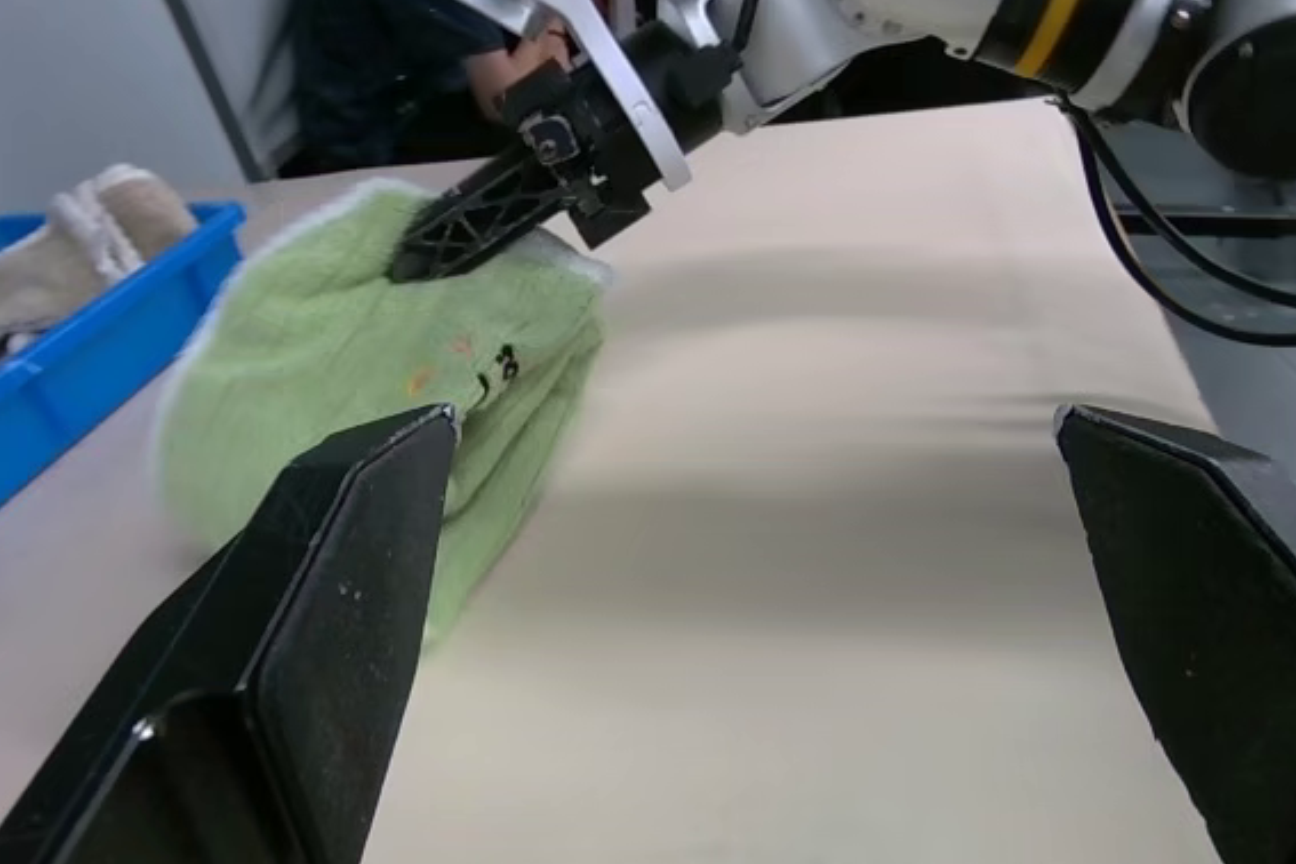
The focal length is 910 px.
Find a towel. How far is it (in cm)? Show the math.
Pixel: (346, 376)
Edge pixels: (208, 313), (546, 469)
Size in the image = √((546 - 208)² + (469 - 313)²) = 372 px
Real size ≈ 13.8 cm
Distance = focal length · real size / size in the image = 910 · 13.8 / 372 = 33.8 cm
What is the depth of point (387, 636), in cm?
7.9
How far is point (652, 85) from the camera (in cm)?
31.6
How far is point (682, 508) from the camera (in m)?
0.339
